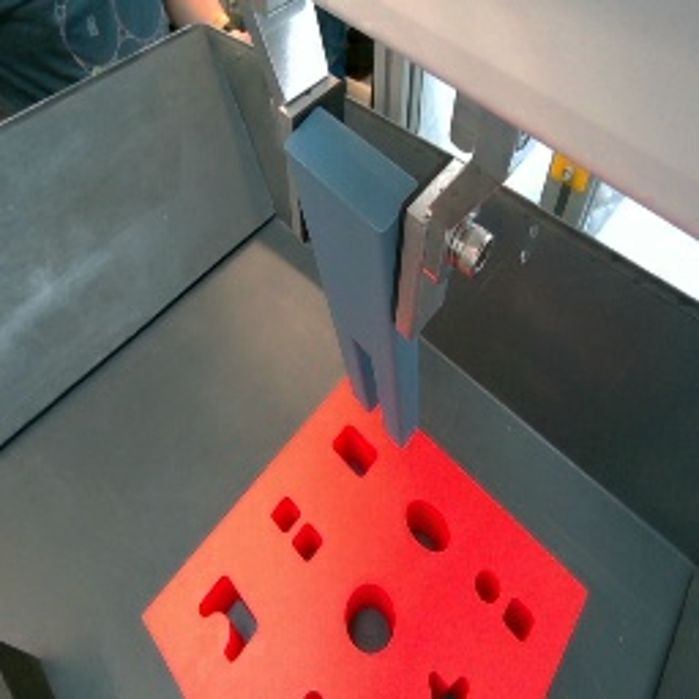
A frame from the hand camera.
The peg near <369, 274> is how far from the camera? ~5.0 in.
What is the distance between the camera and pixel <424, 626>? ~11.7 in.
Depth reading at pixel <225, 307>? ~20.2 in.
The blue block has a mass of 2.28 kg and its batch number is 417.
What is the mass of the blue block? 2.28 kg
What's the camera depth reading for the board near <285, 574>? ~12.5 in.
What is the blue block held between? It is held between the metal jaws of the gripper.
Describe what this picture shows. A metal gripper holds a blue forked block over a board with variously shaped holes, inside a dark grey bin.
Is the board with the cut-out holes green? No, the board with the cut-out holes is red.
